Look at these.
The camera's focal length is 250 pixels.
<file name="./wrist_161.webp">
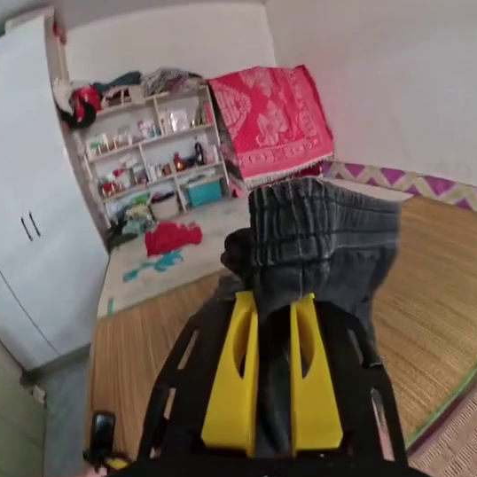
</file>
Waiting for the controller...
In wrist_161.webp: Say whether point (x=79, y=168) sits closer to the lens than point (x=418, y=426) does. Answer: no
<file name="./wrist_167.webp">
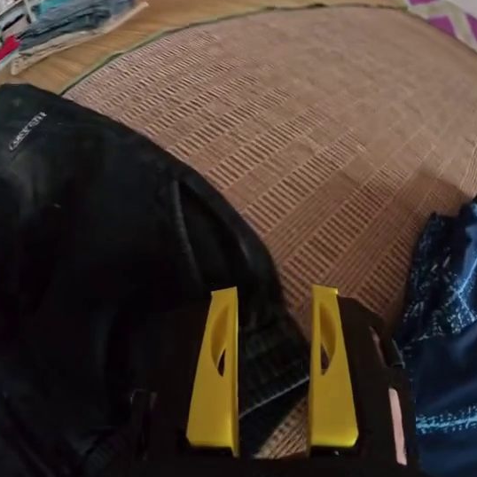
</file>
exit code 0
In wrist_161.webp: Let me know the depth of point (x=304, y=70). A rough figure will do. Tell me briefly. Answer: The camera is 2.3 meters from point (x=304, y=70).
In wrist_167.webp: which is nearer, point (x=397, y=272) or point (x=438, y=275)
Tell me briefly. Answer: Point (x=438, y=275) is closest.
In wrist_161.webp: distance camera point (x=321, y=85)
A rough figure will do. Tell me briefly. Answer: I'd estimate 2.3 meters.
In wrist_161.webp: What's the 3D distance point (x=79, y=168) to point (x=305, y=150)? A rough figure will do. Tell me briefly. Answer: Roughly 2.1 meters in a straight line.
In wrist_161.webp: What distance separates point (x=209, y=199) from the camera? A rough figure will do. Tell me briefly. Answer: Around 2.8 meters.
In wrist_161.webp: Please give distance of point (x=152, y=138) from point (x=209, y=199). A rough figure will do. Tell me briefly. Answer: ~0.9 meters
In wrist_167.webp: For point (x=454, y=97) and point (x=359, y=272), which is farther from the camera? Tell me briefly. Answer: Point (x=454, y=97) is further away.
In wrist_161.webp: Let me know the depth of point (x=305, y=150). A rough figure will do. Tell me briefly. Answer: Around 2.5 meters.
